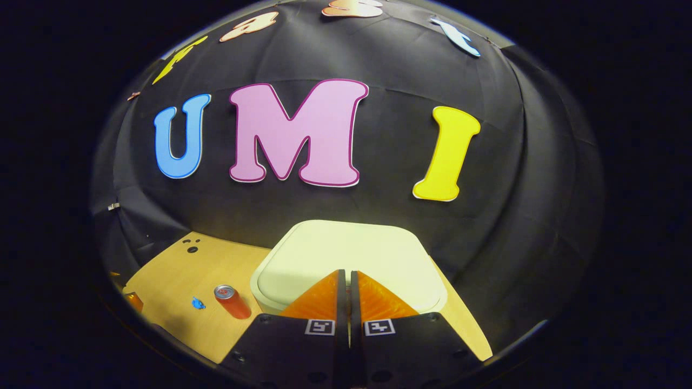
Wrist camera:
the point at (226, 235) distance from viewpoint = 560 mm
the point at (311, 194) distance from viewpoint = 446 mm
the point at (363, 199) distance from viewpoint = 454 mm
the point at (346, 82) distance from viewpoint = 309 mm
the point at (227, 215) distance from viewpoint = 499 mm
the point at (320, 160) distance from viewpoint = 398 mm
